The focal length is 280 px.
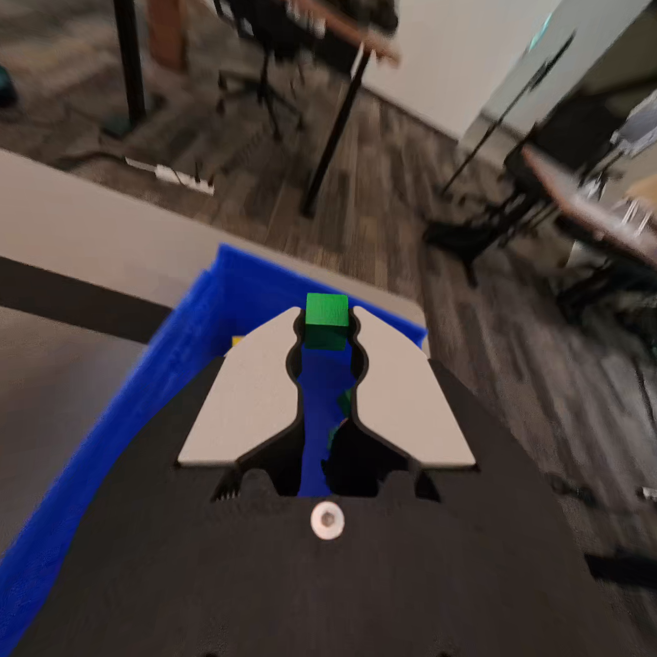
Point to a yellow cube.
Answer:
(236, 341)

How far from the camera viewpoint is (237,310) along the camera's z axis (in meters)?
0.291

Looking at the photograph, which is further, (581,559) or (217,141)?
(217,141)

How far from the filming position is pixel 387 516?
1.98 inches

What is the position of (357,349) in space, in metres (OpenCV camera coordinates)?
(0.011, 0.008, 0.101)

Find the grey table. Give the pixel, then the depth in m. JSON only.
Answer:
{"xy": [71, 220], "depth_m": 0.303}

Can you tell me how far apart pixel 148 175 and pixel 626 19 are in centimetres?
728.5

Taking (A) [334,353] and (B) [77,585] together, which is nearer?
(B) [77,585]

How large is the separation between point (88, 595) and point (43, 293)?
318 millimetres

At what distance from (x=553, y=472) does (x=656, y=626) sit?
62.4 cm

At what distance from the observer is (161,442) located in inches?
2.61

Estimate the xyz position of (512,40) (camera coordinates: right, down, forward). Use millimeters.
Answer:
(1999, -3126, 2996)

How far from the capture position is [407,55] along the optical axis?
124.04 inches

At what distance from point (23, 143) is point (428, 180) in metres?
2.880

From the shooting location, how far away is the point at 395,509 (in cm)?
5.1

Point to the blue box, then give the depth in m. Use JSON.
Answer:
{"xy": [149, 376], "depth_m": 0.173}

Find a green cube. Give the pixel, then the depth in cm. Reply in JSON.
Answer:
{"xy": [326, 308], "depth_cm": 13.0}

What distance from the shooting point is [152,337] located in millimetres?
271

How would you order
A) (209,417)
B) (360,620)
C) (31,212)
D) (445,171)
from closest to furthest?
(360,620) < (209,417) < (31,212) < (445,171)

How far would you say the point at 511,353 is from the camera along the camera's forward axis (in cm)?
177.1

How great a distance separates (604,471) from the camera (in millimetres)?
1535
